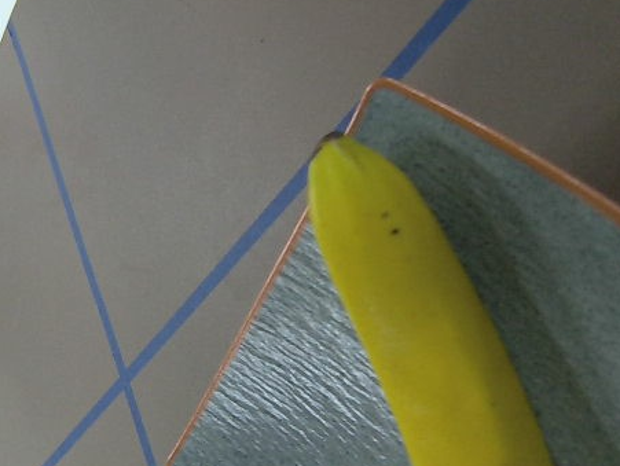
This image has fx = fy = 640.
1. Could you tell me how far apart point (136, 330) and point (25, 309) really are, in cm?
17.1 centimetres.
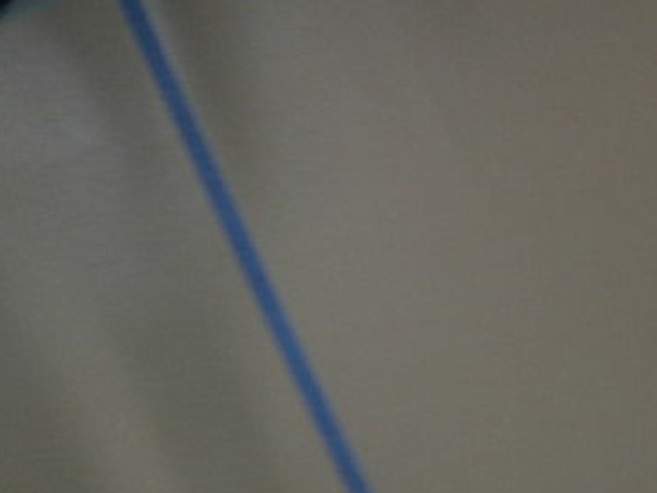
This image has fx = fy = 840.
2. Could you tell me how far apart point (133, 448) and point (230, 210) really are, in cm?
12.0 centimetres.
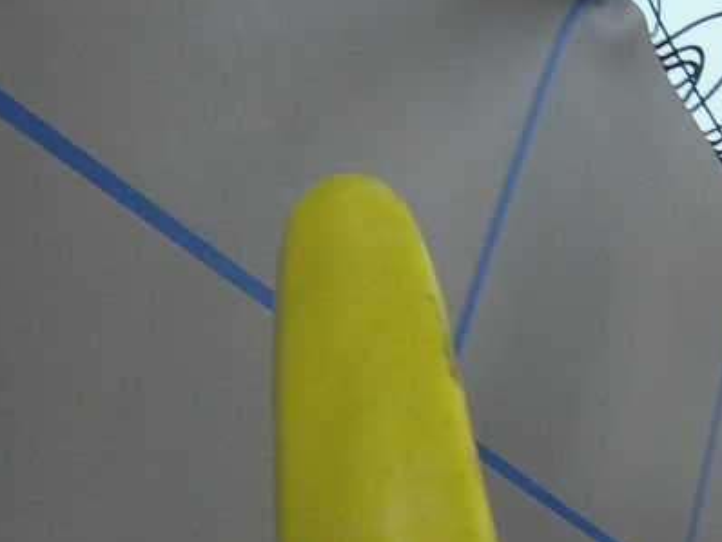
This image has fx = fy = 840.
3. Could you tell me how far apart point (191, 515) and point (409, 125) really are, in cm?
27.6 centimetres.
